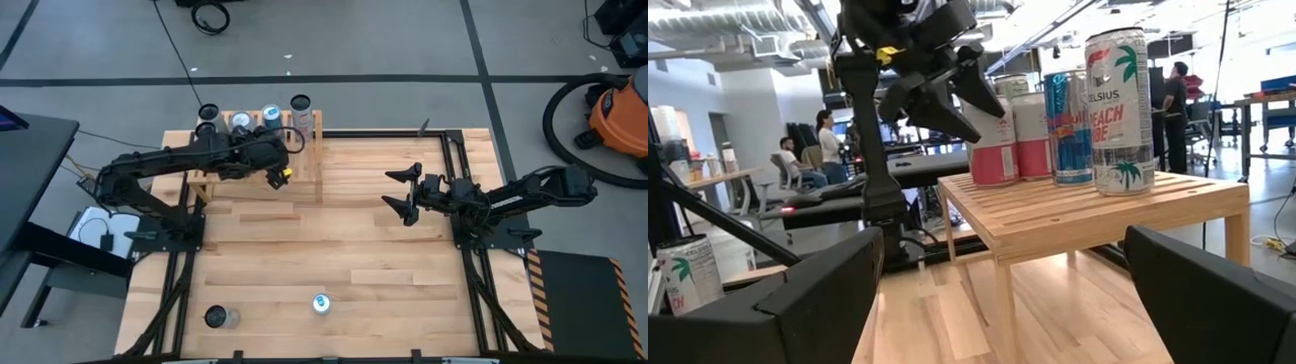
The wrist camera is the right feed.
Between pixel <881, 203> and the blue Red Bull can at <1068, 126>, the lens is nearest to the blue Red Bull can at <1068, 126>.
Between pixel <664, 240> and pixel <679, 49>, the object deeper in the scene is pixel <679, 49>.
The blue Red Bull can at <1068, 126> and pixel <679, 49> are 550 cm apart.
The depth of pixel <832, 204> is 114 cm.
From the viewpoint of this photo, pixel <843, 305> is 8 cm away.
